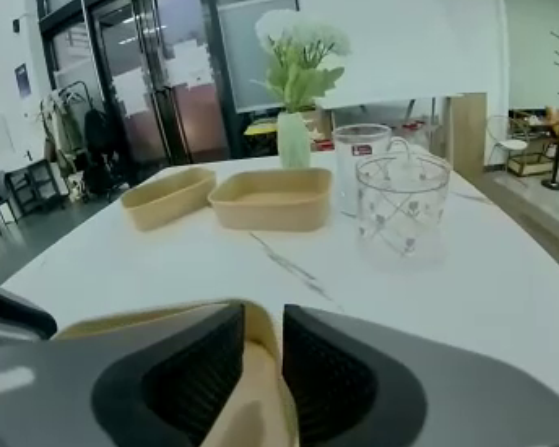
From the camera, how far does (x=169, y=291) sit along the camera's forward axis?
0.793 feet

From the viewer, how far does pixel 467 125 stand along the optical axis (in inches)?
84.20

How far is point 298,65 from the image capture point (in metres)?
0.315

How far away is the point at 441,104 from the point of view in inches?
77.30

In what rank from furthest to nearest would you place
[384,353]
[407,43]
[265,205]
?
[407,43]
[265,205]
[384,353]

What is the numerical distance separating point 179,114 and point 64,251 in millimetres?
2869

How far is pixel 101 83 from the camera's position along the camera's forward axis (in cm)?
239.1

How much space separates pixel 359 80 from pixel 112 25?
3106 millimetres

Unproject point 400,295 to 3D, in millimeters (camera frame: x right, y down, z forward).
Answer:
(103, 63, 200)

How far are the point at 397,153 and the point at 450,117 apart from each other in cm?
233.4

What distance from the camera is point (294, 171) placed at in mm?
377

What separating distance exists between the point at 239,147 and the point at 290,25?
8.888ft

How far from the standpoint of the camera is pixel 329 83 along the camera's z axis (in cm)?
34.2

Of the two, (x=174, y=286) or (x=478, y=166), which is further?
(x=478, y=166)

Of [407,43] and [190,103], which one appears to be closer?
[407,43]

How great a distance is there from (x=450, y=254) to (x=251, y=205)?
0.749 feet

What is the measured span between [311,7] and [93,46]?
2744 mm

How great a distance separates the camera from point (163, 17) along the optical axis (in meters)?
2.088

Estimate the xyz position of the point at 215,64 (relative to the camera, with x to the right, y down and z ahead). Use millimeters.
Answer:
(-721, -1784, 2362)

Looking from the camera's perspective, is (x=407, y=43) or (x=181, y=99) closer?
(x=407, y=43)

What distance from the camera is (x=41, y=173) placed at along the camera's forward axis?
2.768 m

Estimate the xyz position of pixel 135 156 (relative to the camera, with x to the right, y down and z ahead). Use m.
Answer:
(-1.980, -0.875, 2.983)

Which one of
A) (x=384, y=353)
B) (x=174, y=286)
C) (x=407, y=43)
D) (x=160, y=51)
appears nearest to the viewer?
(x=384, y=353)
